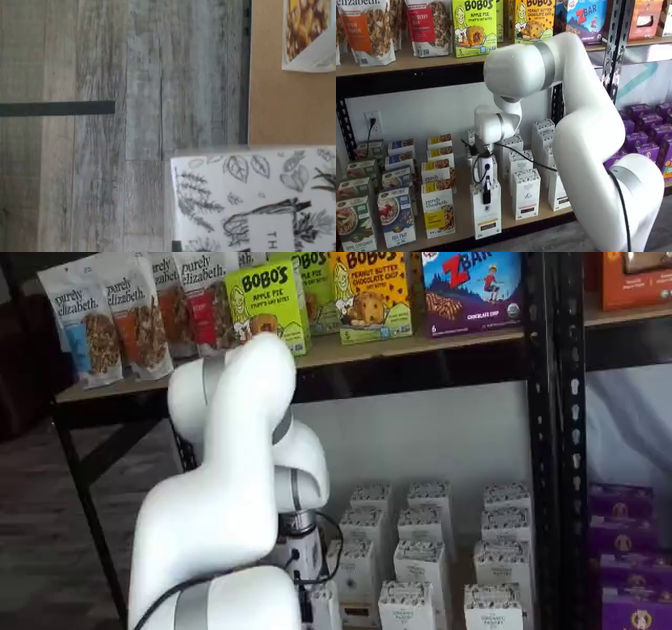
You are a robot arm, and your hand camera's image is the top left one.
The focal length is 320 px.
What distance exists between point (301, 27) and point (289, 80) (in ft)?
0.27

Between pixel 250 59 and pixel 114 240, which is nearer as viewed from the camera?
pixel 250 59

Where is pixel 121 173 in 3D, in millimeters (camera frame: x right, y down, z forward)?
(-68, 56, 422)

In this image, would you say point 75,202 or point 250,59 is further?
point 75,202

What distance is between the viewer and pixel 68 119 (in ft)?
1.43

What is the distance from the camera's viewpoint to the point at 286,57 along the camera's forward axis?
0.31 meters

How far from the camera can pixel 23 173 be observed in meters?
0.44

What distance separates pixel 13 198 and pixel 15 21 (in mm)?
247

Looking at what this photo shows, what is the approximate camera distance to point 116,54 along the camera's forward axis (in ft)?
1.41

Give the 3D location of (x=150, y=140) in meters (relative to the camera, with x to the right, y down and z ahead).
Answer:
(-0.030, 0.012, 0.421)

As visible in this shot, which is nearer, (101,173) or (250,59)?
(250,59)

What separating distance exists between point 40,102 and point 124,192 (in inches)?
6.73

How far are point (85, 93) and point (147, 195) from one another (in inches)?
6.39

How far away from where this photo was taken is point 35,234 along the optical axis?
0.43 m

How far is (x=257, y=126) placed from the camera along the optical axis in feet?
1.10

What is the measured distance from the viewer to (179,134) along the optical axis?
16.44 inches

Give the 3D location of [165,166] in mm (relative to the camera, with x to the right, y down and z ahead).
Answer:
(-10, 45, 417)

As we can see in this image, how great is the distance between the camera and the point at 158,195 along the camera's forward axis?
0.42 metres

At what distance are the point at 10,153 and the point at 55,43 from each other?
0.17 metres

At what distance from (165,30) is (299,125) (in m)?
0.21

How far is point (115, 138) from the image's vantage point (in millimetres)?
425
